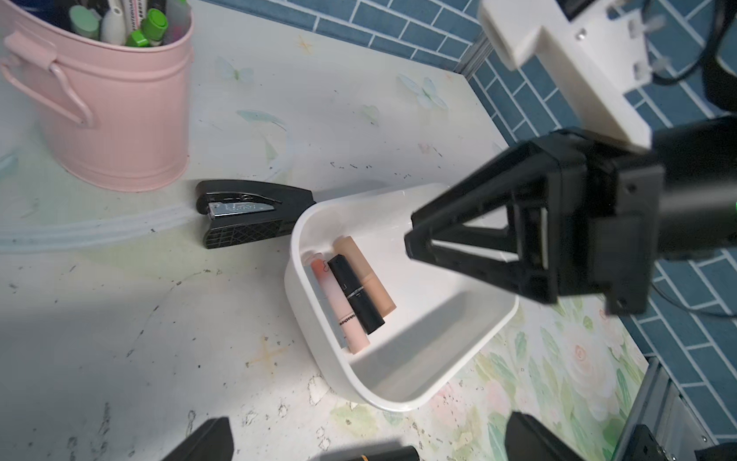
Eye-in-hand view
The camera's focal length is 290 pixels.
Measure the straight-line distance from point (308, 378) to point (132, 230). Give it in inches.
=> 6.9in
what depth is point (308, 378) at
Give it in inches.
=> 9.3in
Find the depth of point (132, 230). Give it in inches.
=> 8.9in
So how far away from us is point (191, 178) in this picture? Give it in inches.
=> 10.6in
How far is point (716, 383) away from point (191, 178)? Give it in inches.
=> 34.7in
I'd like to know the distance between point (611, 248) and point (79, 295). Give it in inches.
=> 11.6in
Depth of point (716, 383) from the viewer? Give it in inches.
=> 20.3in
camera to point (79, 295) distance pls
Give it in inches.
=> 7.5in
